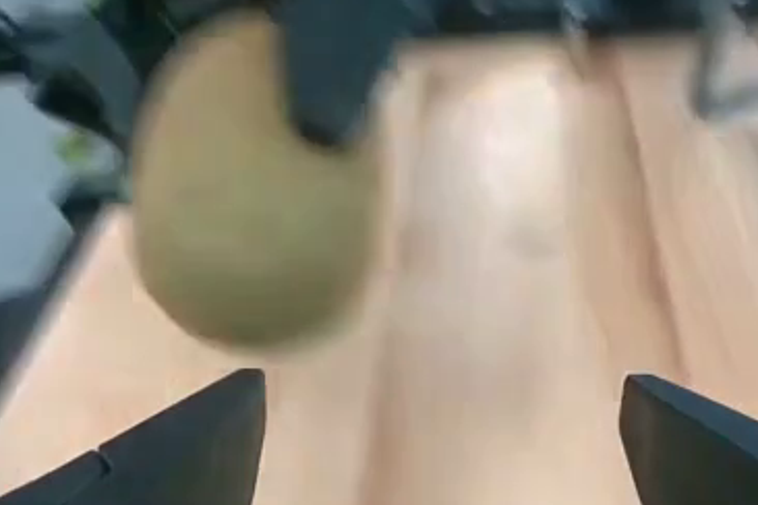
Is the gripper's aim off the olive-brown oval fruit by no more than 30 millimetres? Yes or no?
No
Along the approach axis, how far is the olive-brown oval fruit ahead of the jaws? A rough figure will do. Write numbers in words.
Thirty-three millimetres
